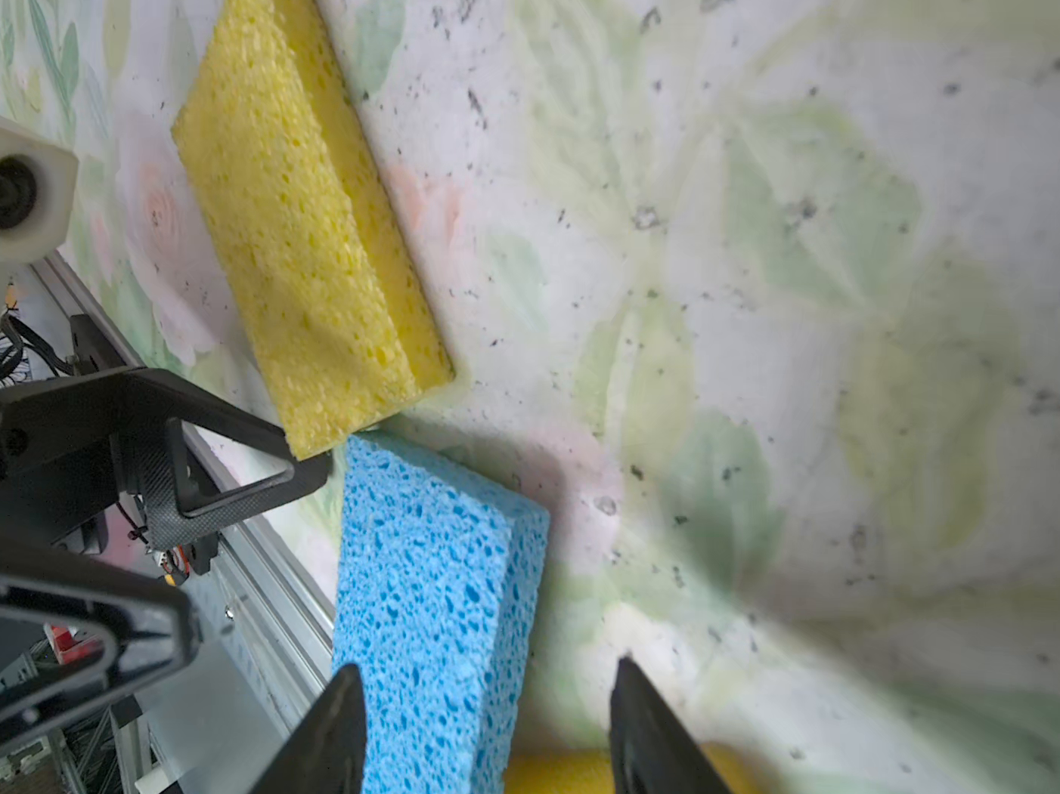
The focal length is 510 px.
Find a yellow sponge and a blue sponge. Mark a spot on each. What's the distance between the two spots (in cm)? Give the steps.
Yellow sponge: pixel (309, 235), depth ≈ 14.7 cm
Blue sponge: pixel (428, 588), depth ≈ 13.7 cm
Gap across the image ≈ 9.8 cm
Depth gap = 14.7 - 13.7 = 1.0 cm
Straight-line distance = sqrt(gap across the image^2 + depth gap^2) = sqrt(9.8^2 + 1.0^2) = 9.9 cm
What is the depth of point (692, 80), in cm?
9.0
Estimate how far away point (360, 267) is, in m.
0.14
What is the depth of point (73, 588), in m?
0.10
